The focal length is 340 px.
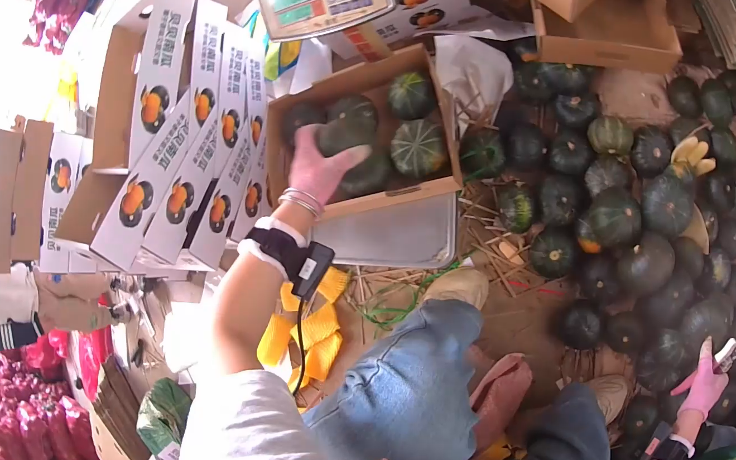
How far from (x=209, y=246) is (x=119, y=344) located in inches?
45.36

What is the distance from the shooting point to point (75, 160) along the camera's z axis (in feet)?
1.936

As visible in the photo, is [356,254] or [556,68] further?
[356,254]

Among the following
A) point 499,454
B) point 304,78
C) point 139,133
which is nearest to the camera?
point 139,133

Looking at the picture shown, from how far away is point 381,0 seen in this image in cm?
41.0

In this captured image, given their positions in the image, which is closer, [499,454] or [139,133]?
[139,133]

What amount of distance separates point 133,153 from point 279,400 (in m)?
0.457

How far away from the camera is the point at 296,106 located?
643 mm

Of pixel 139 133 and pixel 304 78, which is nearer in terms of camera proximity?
pixel 139 133

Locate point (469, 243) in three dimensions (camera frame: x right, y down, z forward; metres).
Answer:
(0.201, 0.027, 0.656)

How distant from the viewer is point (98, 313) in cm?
101.2

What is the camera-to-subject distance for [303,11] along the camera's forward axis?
454mm

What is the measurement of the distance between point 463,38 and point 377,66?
0.565 ft

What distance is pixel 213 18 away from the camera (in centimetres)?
54.4

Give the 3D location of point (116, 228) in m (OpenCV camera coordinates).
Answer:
(-0.389, -0.002, 0.425)

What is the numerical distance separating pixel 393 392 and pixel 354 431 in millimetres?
49

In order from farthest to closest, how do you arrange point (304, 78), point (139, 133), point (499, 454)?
point (304, 78), point (499, 454), point (139, 133)

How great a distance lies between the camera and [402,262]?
628mm

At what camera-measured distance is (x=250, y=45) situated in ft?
2.268

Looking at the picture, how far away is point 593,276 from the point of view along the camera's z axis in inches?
20.03

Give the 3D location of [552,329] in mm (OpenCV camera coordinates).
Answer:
(359, 195, 578)

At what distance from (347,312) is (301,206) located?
39.6cm

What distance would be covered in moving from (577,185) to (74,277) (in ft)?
4.872
